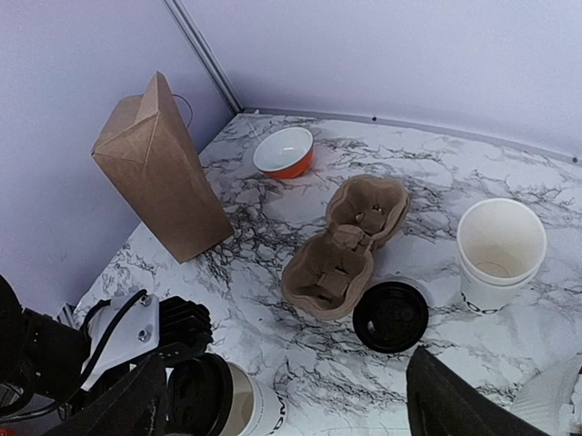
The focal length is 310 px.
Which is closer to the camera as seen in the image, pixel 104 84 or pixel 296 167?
pixel 296 167

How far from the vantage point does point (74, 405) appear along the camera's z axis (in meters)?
0.157

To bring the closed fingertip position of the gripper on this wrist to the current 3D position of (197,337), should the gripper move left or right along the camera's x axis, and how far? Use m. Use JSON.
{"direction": "left", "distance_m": 0.049}

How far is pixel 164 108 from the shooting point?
423 millimetres

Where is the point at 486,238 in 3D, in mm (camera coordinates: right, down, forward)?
(205, 23, 271)

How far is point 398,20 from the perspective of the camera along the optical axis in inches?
16.47

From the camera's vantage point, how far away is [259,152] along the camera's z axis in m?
0.591

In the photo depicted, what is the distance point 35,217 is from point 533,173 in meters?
0.970

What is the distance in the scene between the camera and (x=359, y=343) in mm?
353

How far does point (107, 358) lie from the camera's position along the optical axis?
14.9 cm

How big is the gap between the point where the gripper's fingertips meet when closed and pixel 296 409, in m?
0.298

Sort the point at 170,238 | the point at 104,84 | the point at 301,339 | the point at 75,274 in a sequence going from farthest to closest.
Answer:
the point at 75,274 > the point at 104,84 > the point at 170,238 > the point at 301,339

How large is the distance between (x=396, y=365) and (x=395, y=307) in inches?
2.86

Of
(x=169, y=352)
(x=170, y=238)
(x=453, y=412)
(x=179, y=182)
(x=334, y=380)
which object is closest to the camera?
(x=453, y=412)

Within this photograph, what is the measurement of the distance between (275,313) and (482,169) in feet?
1.275

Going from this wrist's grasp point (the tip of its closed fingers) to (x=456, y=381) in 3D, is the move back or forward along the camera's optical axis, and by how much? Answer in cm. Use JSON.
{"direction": "back", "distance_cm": 2.5}

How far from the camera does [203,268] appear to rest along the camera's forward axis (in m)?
0.537

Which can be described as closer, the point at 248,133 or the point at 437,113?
the point at 437,113

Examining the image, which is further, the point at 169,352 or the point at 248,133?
the point at 248,133

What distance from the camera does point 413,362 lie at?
0.297 ft

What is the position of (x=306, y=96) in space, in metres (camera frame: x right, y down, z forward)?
(0.053, -0.280, 0.705)

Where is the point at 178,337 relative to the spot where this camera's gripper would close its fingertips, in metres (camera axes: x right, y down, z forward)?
(-0.059, 0.016, 0.064)

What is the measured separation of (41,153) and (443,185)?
0.789m

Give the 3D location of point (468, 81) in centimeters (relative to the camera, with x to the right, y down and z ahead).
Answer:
(30.5, -22.1, 42.4)

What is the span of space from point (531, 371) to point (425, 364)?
30.5 cm

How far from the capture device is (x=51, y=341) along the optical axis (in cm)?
15.4

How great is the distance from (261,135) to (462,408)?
71.4 cm
